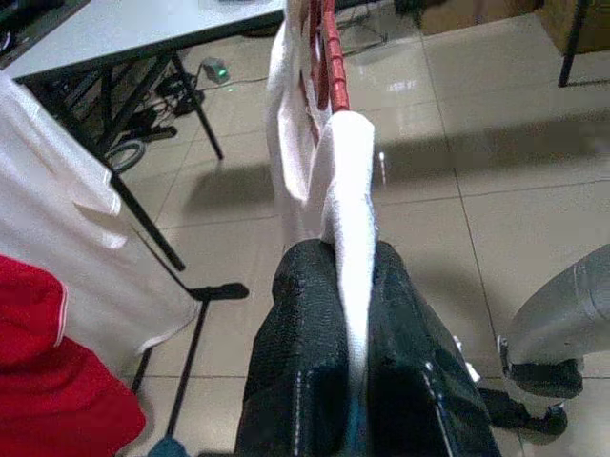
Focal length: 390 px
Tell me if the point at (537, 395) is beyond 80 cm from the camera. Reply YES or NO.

NO

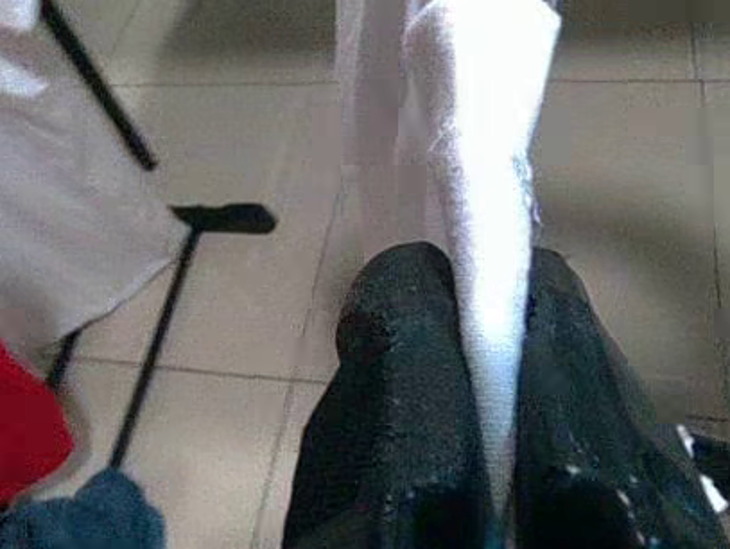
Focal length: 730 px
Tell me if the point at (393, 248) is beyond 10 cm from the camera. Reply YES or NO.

NO

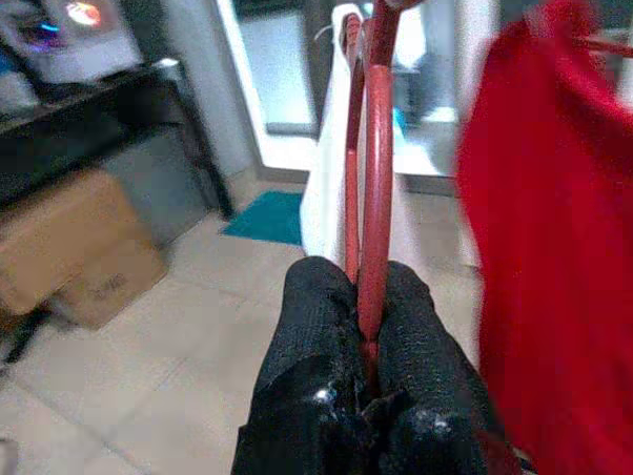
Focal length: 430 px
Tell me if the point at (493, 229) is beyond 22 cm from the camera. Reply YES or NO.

YES

